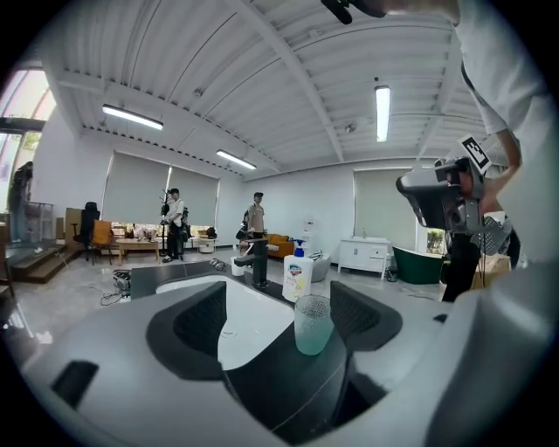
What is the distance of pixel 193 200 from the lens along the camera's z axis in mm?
3814

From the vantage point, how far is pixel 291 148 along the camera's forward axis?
3088mm

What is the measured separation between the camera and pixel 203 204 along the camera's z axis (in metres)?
4.090

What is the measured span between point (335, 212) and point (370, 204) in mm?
947

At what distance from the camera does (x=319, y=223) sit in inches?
142.78

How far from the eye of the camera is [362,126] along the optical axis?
6.332 ft

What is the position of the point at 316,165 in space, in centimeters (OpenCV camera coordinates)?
(105.6, -159.4, 350.7)

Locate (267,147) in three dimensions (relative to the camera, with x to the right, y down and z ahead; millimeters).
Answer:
(-293, -1861, 3034)

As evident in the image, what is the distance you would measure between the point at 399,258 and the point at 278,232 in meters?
3.347

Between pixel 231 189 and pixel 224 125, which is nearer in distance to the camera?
pixel 224 125

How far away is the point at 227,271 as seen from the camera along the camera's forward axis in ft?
1.963

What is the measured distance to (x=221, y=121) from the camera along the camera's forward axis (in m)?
2.075

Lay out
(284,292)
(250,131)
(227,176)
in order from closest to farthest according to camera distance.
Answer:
1. (284,292)
2. (250,131)
3. (227,176)

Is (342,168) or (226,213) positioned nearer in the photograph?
(342,168)

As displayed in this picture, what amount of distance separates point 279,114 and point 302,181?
7.288 feet

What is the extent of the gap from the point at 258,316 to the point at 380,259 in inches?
116.80

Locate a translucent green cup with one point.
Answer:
(314,323)

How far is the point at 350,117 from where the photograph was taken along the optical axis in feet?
5.860
